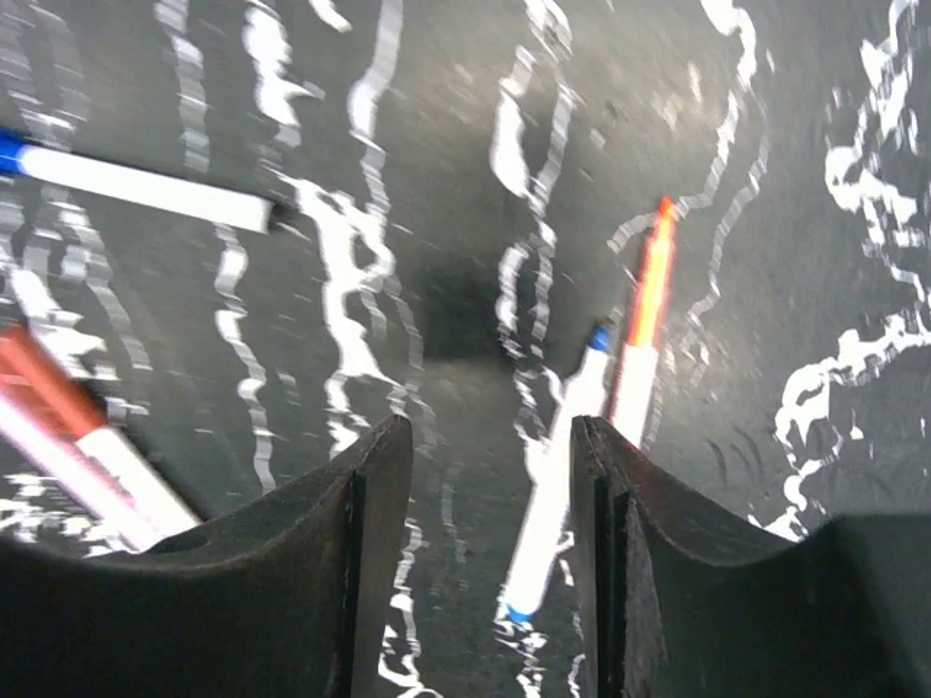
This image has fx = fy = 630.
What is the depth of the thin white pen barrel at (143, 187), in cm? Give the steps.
Real size: about 7.1 cm
Opposite edges: (19, 159), (267, 216)
Size in the image = sqrt((267 - 19)^2 + (216 - 159)^2) = 254 px
Distance = focal length * real size / size in the image = 630 * 7.1 / 254 = 17.6 cm
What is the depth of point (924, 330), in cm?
20.2
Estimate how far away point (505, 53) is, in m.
0.178
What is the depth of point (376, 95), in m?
0.181
